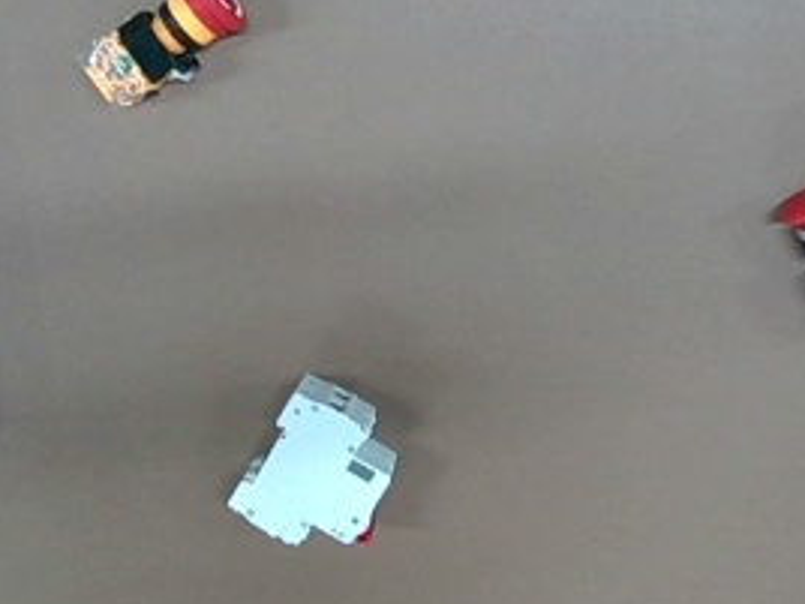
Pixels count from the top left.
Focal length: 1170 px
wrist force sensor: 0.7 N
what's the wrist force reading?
0.7 N
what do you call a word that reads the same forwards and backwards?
It's called a palindrome.
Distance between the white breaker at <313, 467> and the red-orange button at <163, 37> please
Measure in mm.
227
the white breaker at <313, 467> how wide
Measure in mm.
62
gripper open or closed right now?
Can't tell, gripper isn't visible.
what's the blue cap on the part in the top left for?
The cap is red, not blue.
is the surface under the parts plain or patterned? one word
Plain
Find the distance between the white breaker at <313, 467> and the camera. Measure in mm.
595
